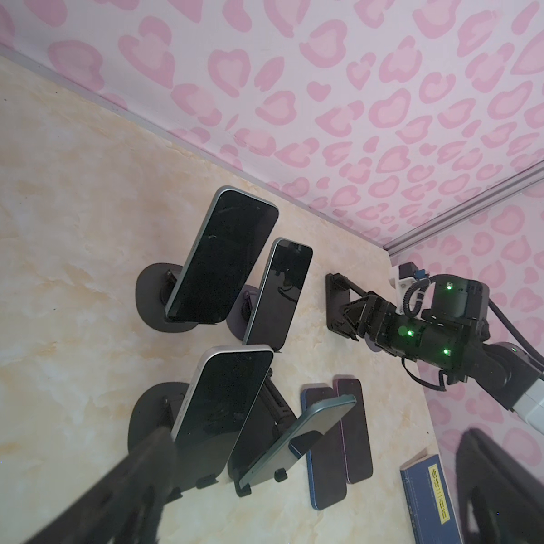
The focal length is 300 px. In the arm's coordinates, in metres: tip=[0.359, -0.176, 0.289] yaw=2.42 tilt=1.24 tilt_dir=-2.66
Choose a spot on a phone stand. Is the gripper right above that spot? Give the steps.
Phone stand: pixel (156, 282)
Spot straight below the gripper: (66, 482)
Error right in the picture: about 0.015 m
Error up in the picture: about 0.189 m
Picture right, in the arm's axes = (cos(yaw), sin(yaw)) = (cos(2.42), sin(2.42)) = (-0.751, 0.661)
Picture up, in the arm's axes = (-sin(yaw), cos(yaw)) = (-0.661, -0.751)
Move = error right * picture right + error up * picture up = 0.015 * (-0.751, 0.661) + 0.189 * (-0.661, -0.751) = (-0.136, -0.132) m
New position = tip + move = (0.359, -0.176) + (-0.136, -0.132) = (0.223, -0.308) m
Length of the move = sqrt((-0.136)^2 + (-0.132)^2) = 0.190 m
Lined up (within 0.02 m)? 0.190 >= 0.02, so no
